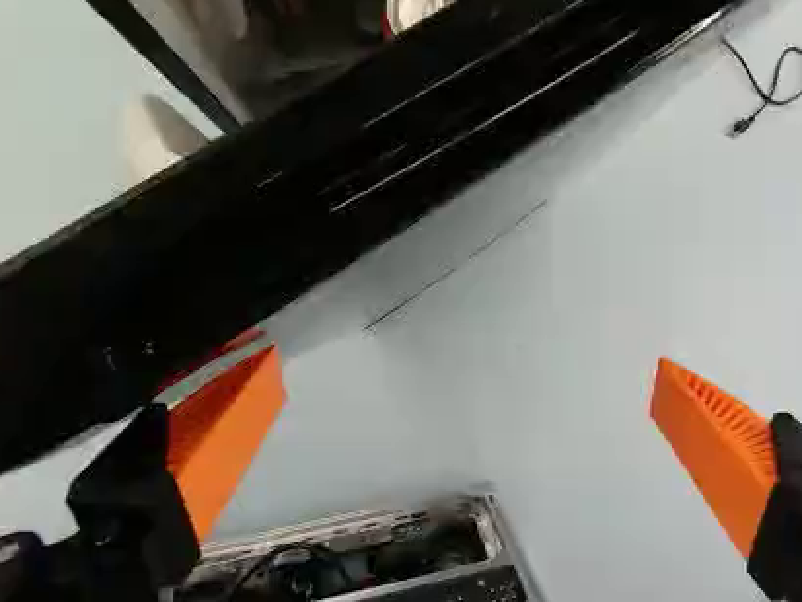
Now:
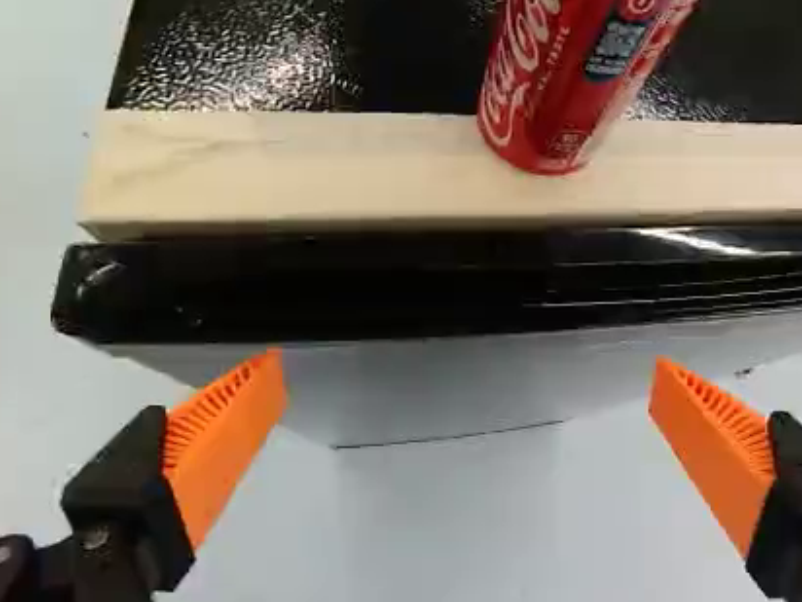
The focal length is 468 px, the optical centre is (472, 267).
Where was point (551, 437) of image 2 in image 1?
[548, 215]
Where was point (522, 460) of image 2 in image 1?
[512, 235]
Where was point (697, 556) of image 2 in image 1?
[683, 304]
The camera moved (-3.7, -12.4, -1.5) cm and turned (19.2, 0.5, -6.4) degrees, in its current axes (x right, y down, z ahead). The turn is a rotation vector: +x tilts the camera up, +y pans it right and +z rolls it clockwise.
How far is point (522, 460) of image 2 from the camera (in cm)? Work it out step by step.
Same point in image 1: (512, 235)
Lens distortion: small
With the camera's turn undone = (512, 235) rotated by (-19.2, -0.5, 6.4) degrees = (504, 399)
Shift in y = 399 - 460 = -61 px
Pixels from centre = 399 - 267 = 132 px
Depth = (focal length * move down - pixels from centre * move ahead) / shift = (468 * (-12.4) - 132 * (-1.5)) / (-61) = (-5803.2 - (-198)) / (-61) = -5605.2 / (-61) = 91.9 cm
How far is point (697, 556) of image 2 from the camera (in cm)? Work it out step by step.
Same point in image 1: (683, 304)
Lens distortion: small
With the camera's turn undone = (683, 304) rotated by (-19.2, -0.5, 6.4) degrees = (683, 498)
Shift in y = 498 - 556 = -58 px
Pixels from centre = 498 - 267 = 231 px
Depth = (focal length * move down - pixels from centre * move ahead) / shift = (468 * (-12.4) - 231 * (-1.5)) / (-58) = (-5803.2 - (-346.5)) / (-58) = -5456.7 / (-58) = 94.1 cm
